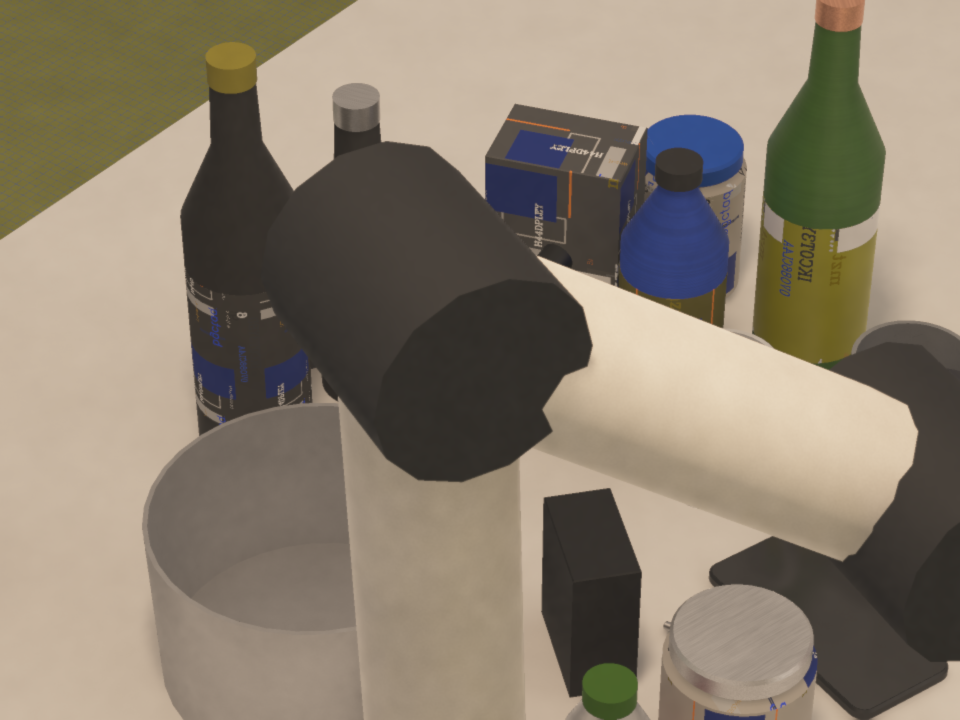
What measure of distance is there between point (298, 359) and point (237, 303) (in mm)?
71

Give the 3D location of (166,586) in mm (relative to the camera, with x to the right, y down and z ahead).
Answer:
(-177, 128, 1553)

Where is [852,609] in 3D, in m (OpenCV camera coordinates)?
(0.229, 0.153, 1.686)

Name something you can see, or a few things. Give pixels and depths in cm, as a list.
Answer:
- bottle (231,255): 168.0 cm
- jar (738,658): 152.1 cm

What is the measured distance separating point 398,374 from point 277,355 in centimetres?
82.7

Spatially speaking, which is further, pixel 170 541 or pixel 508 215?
pixel 508 215

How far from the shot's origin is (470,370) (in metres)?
0.932

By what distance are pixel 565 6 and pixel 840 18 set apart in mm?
588

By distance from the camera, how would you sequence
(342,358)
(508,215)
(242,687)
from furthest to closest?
1. (508,215)
2. (242,687)
3. (342,358)

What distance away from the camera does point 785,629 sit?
5.048 feet

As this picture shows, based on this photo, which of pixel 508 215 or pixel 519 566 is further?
pixel 508 215

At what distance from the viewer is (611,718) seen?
147.6 cm

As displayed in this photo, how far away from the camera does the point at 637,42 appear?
220.0 centimetres

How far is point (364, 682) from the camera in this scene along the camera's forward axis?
107.9cm

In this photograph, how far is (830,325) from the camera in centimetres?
180.2

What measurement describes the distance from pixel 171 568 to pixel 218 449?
77 mm

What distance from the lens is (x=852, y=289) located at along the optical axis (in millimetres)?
1790

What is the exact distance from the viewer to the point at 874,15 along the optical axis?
7.318 feet
